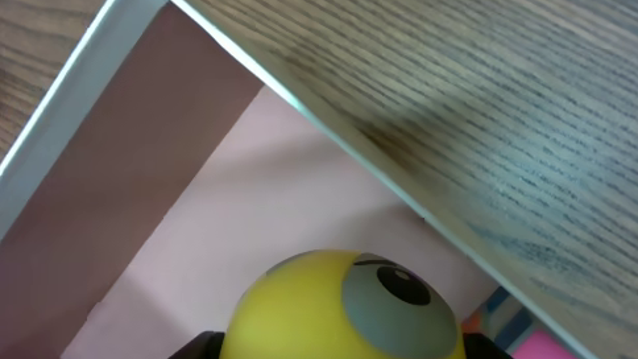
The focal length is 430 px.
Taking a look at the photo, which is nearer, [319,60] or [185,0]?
[185,0]

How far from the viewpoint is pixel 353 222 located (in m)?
0.181

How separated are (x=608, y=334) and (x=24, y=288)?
217mm

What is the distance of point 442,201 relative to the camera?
171mm

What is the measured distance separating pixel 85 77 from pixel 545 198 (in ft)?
0.519

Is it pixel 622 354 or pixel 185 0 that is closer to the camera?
pixel 185 0

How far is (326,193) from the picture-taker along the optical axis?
18.4 cm

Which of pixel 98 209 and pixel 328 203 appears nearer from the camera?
pixel 98 209

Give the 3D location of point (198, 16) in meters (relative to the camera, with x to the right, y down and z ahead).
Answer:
(-0.027, -0.037, 0.100)

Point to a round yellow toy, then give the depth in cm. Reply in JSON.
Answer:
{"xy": [340, 347], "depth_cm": 7.0}

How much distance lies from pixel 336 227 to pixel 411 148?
46mm

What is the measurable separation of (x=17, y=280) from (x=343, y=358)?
0.439 feet

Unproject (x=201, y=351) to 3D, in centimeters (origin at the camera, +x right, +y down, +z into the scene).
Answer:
(-2.2, 3.3, 8.1)

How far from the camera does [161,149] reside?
164mm

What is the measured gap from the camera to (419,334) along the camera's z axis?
2.94 inches

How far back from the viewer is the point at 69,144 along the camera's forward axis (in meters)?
0.125

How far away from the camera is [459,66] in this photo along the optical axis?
0.170 metres

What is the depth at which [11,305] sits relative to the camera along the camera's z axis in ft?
0.513
